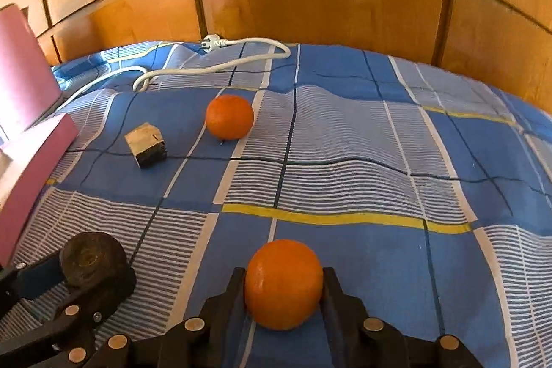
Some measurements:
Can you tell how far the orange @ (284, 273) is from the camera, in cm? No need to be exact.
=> 10 cm
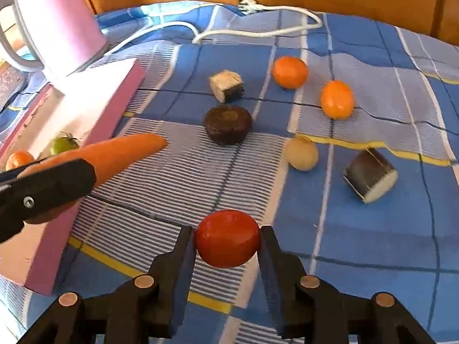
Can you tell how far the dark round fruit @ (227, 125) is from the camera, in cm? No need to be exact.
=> 22 cm
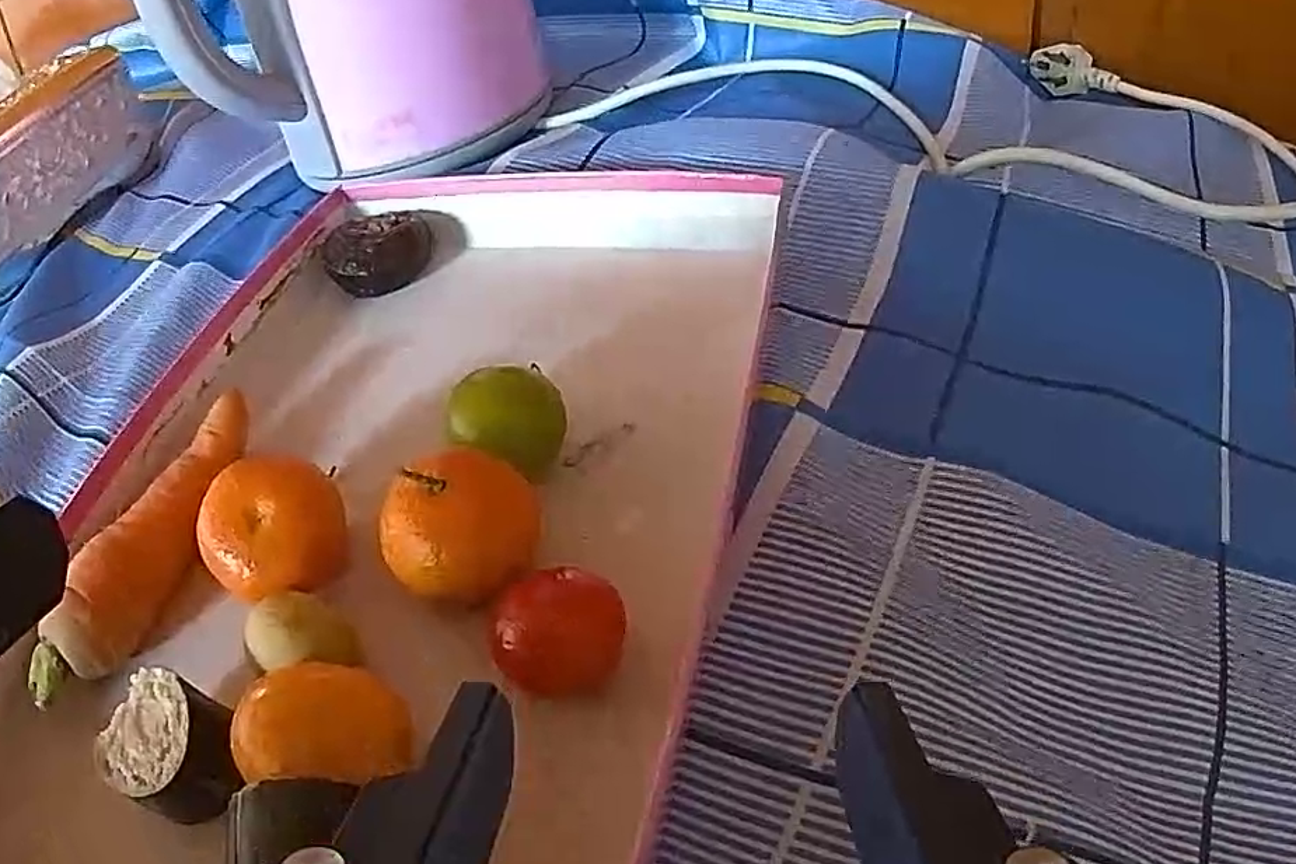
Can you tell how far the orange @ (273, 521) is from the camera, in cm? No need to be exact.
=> 20 cm
